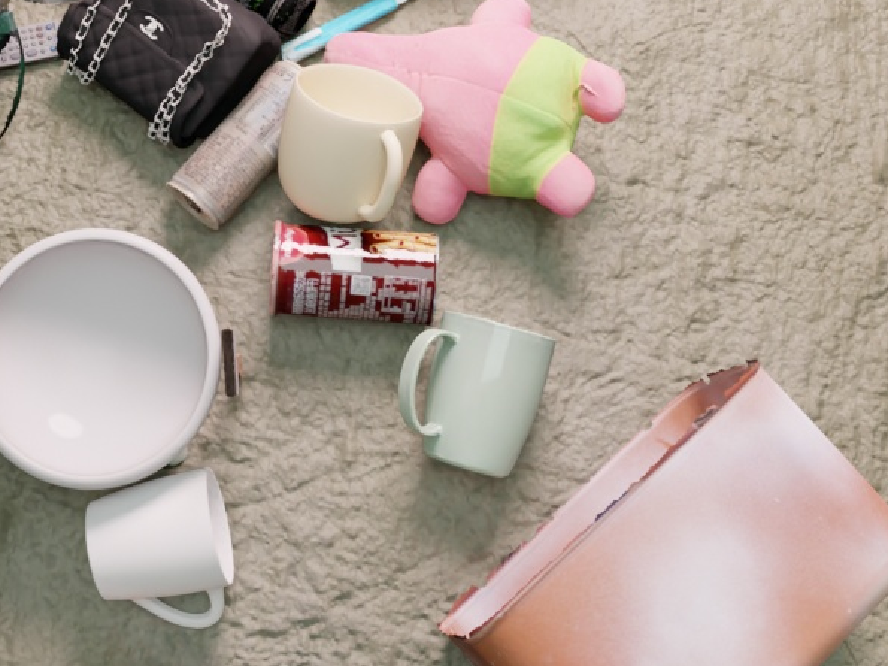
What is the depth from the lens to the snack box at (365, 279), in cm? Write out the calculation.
Edges: (272, 267), (436, 280)
Physical size across the line of sight ≈ 12.1 cm
Size in the image = √((436 - 272)² + (280 - 267)²) = 165 px
Focal length ≈ 1370 px
Distance = focal length × physical size / size in the image = 1370 × 12.1 / 165 = 100.5 cm
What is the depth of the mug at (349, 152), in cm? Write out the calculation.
Edges: (349, 64), (349, 224)
Physical size across the line of sight ≈ 11.7 cm
Size in the image = 224 - 64 = 160 px
Distance = focal length × physical size / size in the image = 1370 × 11.7 / 160 = 100.2 cm
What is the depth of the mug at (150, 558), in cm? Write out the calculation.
Edges: (186, 471), (185, 627)
Physical size across the line of sight ≈ 11.0 cm
Size in the image = √((186 - 185)² + (627 - 471)²) = 156 px
Distance = focal length × physical size / size in the image = 1370 × 11.0 / 156 = 96.6 cm
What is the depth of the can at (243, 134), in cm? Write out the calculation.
Edges: (301, 68), (182, 204)
Physical size across the line of sight ≈ 13.9 cm
Size in the image = √((301 - 182)² + (204 - 68)²) = 181 px
Distance = focal length × physical size / size in the image = 1370 × 13.9 / 181 = 105.2 cm
